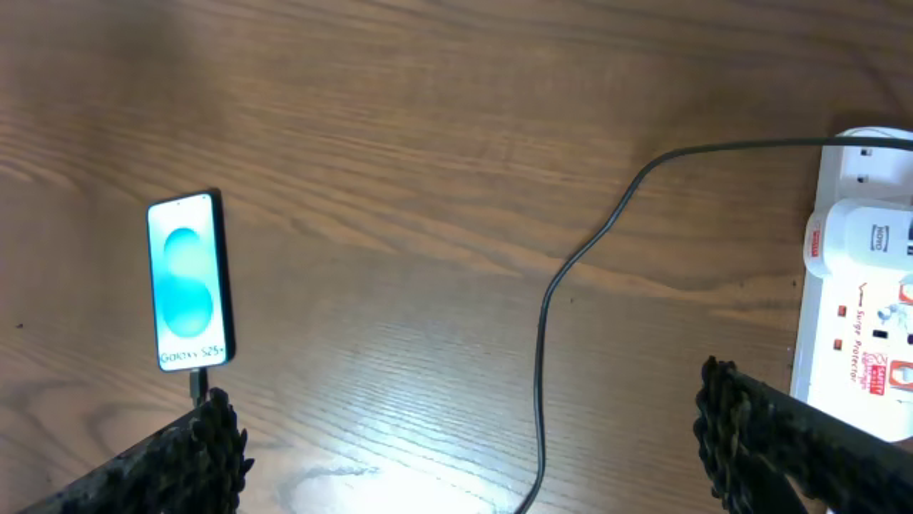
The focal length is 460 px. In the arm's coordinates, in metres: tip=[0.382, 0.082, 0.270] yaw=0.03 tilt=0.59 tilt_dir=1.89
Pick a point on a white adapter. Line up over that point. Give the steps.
White adapter: at (875, 234)
Spot straight below the gripper: (517, 345)
Error right in the image ~ 0.214 m
Error up in the image ~ 0.074 m
Image right, in the arm's axes = (cos(yaw), sin(yaw)) = (cos(0.03), sin(0.03)) = (1.000, 0.030)
Image up, in the arm's axes = (-sin(yaw), cos(yaw)) = (-0.030, 1.000)
Move = error right * image right + error up * image up = 0.214 * (1.000, 0.030) + 0.074 * (-0.030, 1.000) = (0.212, 0.080) m
Target = tip + move = (0.382, 0.082) + (0.212, 0.080) = (0.594, 0.162) m
Distance to move = sqrt(0.212**2 + 0.080**2) = 0.227 m
Lined up to begin with (within 0.02 m)? 0.227 >= 0.02, so no
